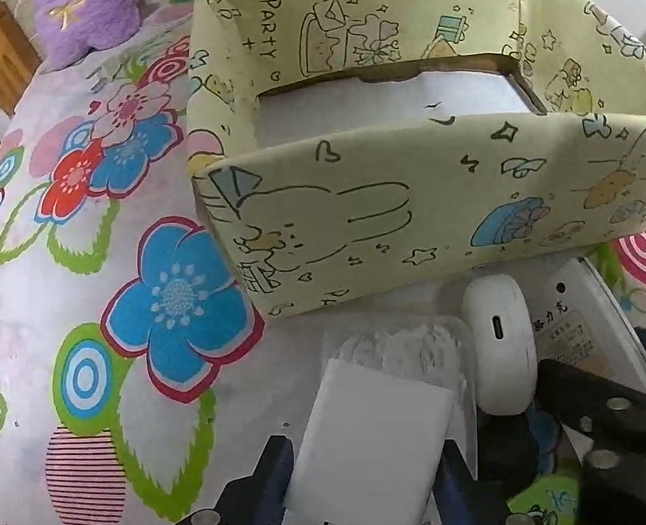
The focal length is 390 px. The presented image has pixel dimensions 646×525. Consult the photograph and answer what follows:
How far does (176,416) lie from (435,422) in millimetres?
116

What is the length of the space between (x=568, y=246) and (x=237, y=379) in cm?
16.6

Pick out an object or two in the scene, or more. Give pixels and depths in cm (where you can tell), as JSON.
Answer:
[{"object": "pale yellow-green cardboard box", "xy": [450, 208], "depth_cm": 11.2}, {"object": "crumpled clear wrapper", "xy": [406, 347]}, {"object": "white plug adapter", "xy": [373, 461], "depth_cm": 9.3}]

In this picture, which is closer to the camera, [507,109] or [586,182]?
[586,182]

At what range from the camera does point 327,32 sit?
19.1cm

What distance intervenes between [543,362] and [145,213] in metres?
0.211

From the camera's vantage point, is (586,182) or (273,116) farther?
(273,116)

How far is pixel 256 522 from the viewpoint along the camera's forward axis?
0.234 feet

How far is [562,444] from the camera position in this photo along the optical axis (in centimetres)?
13.3

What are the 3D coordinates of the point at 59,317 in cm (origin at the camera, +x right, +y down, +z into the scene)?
(-15.1, 2.2, 18.4)

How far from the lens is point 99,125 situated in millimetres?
261

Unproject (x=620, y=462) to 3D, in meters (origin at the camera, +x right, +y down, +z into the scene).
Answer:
(0.060, 0.037, 0.053)

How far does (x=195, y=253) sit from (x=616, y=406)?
187 millimetres

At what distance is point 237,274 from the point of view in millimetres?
127

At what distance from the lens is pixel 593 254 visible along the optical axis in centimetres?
17.4

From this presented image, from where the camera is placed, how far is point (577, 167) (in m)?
0.101

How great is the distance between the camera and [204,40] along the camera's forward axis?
12.1cm

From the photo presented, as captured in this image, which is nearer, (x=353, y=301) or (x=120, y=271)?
(x=353, y=301)
